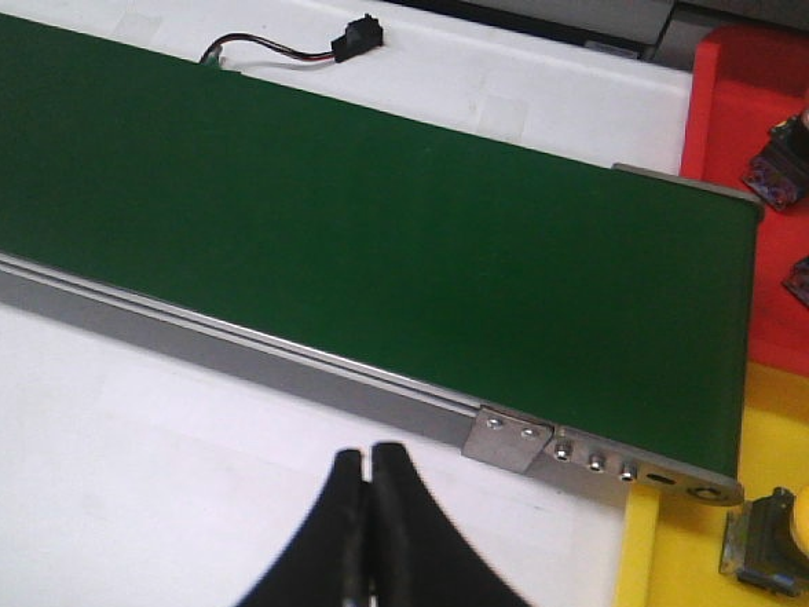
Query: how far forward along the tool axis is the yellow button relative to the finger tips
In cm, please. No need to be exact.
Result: 13
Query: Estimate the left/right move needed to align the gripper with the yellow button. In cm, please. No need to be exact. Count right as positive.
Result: 17
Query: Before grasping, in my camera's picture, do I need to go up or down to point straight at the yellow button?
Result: down
